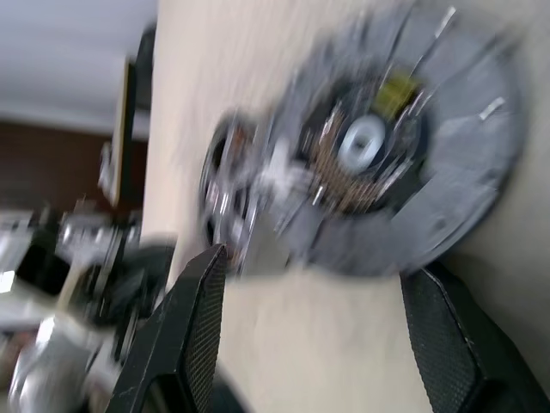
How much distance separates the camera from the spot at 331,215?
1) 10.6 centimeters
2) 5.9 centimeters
1
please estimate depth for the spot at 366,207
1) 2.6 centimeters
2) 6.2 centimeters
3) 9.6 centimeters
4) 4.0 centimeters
3
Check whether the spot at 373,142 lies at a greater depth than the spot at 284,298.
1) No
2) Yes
1
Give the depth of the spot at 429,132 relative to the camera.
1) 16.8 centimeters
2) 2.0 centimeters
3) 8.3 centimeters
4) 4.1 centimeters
3
